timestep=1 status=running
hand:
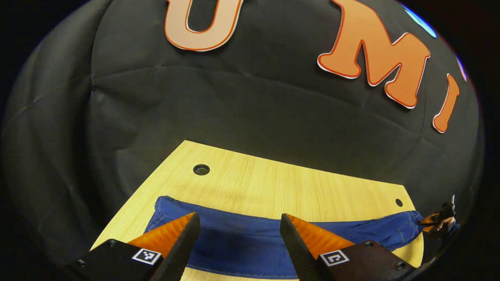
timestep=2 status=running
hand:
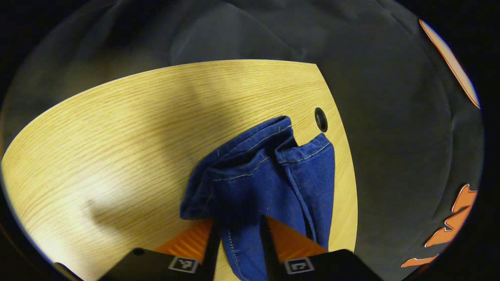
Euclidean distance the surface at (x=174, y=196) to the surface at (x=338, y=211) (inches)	15.3
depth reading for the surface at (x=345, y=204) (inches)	14.5
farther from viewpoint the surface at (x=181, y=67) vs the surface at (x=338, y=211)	surface at (x=338, y=211)
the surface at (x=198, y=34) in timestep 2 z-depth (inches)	17.8
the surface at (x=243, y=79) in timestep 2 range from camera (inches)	7.6
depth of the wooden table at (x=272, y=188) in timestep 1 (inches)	19.7
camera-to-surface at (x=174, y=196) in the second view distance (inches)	4.5
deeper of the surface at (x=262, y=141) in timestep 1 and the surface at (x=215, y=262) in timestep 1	surface at (x=262, y=141) in timestep 1
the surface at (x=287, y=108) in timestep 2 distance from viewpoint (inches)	9.6
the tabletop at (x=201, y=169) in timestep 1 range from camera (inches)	20.9
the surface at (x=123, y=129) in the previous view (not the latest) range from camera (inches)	21.9
